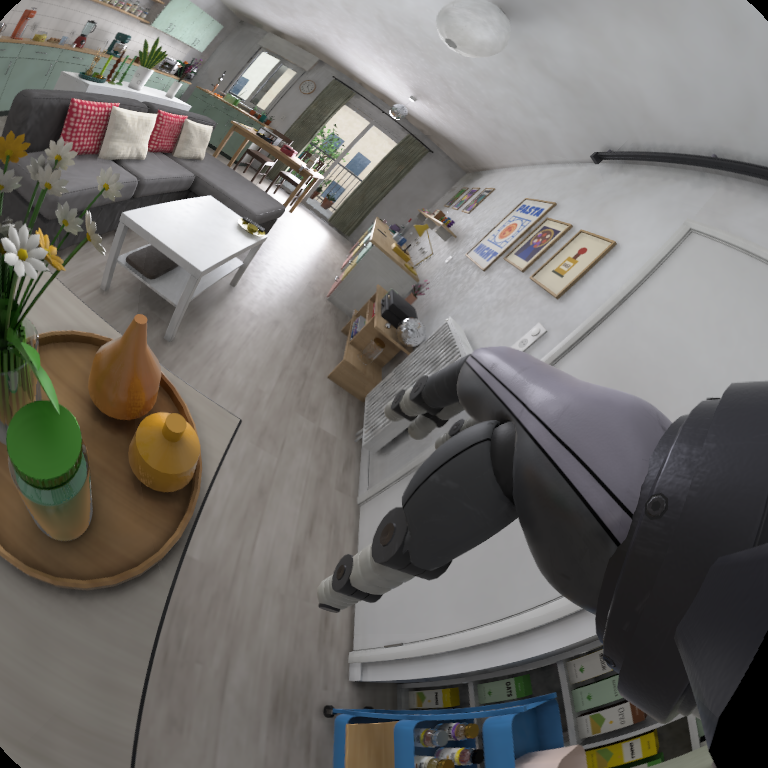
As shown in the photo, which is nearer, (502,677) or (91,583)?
(91,583)

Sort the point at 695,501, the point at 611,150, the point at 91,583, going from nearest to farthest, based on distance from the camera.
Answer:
the point at 695,501, the point at 91,583, the point at 611,150

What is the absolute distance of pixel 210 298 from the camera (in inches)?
70.38

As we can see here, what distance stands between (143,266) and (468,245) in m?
2.447

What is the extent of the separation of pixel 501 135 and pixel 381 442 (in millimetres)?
3182

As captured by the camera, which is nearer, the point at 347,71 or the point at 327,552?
the point at 327,552

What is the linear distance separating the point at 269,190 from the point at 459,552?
228.75 inches

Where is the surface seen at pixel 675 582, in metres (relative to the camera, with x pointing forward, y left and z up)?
(0.021, -0.035, -0.024)

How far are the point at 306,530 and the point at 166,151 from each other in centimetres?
291.3

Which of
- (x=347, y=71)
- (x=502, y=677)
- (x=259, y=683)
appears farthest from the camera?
(x=347, y=71)

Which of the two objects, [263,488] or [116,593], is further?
[263,488]

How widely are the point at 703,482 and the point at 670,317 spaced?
3.819ft

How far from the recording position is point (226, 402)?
1412 mm

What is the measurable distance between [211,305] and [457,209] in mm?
3244

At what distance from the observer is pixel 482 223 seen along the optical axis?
2604mm

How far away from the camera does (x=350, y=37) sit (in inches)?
83.15

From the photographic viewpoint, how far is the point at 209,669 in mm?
597

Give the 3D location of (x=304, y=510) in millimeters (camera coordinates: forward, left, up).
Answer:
(1338, 361, -574)

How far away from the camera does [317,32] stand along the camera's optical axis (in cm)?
232.1

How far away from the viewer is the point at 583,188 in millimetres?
1527

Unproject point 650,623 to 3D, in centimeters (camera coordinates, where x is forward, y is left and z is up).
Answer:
(2.2, -3.4, -3.0)

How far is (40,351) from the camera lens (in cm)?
25.3

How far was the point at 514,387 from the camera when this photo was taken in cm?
8.2
